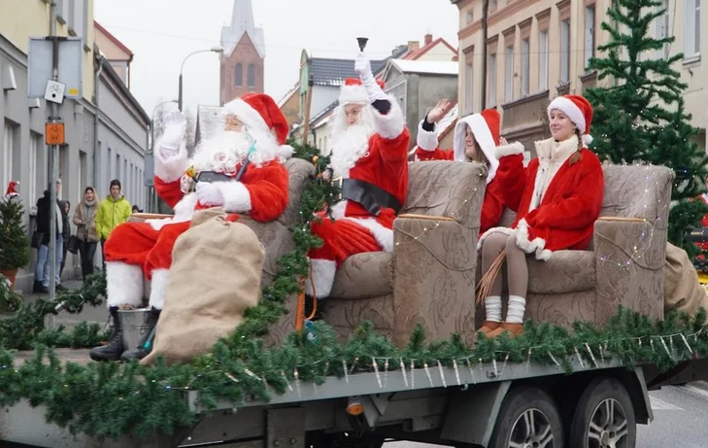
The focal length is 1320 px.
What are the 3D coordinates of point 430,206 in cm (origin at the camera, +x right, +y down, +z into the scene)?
(42, -10, 724)

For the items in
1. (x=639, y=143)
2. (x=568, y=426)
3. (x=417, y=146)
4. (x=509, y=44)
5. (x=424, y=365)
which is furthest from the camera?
(x=509, y=44)

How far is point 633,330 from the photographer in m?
7.03

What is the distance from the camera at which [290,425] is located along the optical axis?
536 centimetres

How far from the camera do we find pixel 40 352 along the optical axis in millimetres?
4929

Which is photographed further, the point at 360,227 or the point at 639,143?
the point at 639,143

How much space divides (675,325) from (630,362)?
0.54 metres

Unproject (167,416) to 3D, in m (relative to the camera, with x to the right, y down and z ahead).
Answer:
(-0.65, 0.67, 4.60)

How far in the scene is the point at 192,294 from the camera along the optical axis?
526cm

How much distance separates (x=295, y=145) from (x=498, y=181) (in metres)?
2.30

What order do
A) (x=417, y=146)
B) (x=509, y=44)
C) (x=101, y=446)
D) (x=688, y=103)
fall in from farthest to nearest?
(x=509, y=44) > (x=688, y=103) > (x=417, y=146) > (x=101, y=446)

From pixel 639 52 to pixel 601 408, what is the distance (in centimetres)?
938

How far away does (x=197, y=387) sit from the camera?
4691 millimetres

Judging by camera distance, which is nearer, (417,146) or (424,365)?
(424,365)

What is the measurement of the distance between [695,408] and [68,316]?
554cm

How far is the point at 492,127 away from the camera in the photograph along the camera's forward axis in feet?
29.7

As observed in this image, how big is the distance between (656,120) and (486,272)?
8.12 metres

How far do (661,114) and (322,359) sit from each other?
10471 millimetres

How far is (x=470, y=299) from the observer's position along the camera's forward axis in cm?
663

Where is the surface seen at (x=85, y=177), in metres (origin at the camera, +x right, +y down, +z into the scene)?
(-7.00, -1.22, 34.13)

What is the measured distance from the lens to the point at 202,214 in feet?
19.2

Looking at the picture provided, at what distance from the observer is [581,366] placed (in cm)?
661
